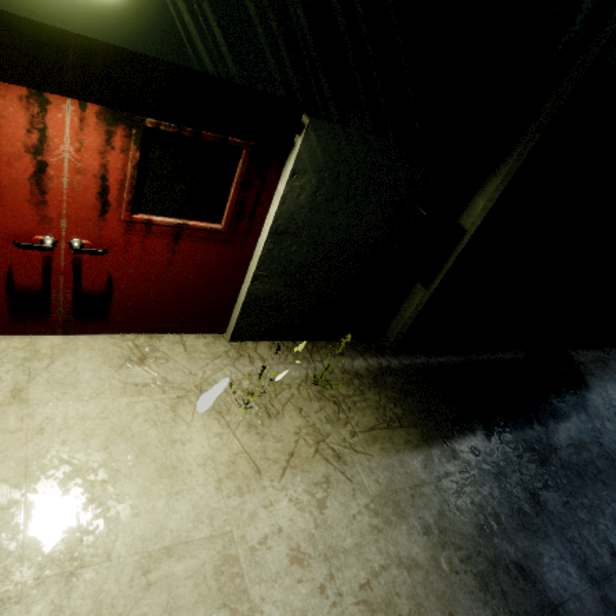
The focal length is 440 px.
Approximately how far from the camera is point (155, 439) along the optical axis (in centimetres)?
342

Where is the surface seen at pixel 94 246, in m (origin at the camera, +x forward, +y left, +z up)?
(3.40, 1.62, 0.46)

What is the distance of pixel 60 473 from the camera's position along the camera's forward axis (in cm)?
299

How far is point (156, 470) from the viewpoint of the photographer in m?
3.24

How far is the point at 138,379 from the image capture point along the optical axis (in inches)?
149

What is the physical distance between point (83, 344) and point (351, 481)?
2.61m

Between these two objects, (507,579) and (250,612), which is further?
(507,579)

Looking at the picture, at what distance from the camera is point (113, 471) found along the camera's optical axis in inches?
123

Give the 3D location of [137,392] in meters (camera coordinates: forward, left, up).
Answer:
(3.68, 1.42, -0.72)

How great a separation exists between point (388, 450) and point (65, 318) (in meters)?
3.13

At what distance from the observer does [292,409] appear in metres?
4.15

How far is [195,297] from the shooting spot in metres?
4.11

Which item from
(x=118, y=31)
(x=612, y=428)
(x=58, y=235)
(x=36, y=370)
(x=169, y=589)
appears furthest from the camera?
(x=612, y=428)

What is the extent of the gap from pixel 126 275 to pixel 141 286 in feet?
0.56

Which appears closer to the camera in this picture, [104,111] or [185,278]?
[104,111]

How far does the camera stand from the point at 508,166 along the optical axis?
4.06 metres

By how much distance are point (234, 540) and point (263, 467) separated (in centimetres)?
63

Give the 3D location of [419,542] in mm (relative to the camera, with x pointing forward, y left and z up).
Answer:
(3565, -918, -1937)

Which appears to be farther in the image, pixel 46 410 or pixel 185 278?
pixel 185 278

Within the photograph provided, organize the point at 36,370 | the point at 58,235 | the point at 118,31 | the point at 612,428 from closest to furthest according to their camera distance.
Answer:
1. the point at 118,31
2. the point at 58,235
3. the point at 36,370
4. the point at 612,428

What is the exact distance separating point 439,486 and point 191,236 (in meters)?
3.18

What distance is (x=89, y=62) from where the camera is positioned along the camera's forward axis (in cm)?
262

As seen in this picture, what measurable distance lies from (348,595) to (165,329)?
108 inches
